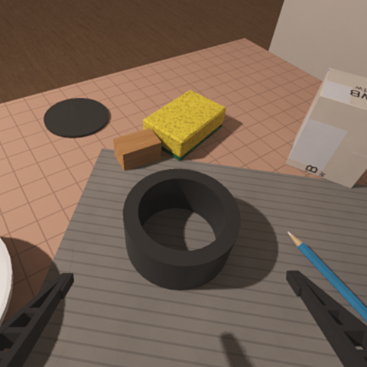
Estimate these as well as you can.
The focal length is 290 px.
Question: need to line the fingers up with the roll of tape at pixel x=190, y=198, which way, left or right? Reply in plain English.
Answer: Aligning the TCP with the roll of tape at pixel x=190, y=198 requires a shift to the right.

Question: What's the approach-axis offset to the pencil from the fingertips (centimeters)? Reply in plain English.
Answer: Ignoring sideways offset, the pencil is ahead of the fingertips along the approach axis by 9.3 cm.

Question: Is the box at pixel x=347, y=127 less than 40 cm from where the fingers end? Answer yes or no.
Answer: yes

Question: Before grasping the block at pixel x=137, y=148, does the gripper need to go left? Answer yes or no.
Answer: yes

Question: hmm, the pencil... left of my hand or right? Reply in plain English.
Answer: Measured against the claw, the pencil lies right.

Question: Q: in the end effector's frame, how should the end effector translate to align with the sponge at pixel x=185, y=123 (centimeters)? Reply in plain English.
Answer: The end effector points straight at the sponge at pixel x=185, y=123 after shifting 1.0 cm to the right and 6.5 cm up.

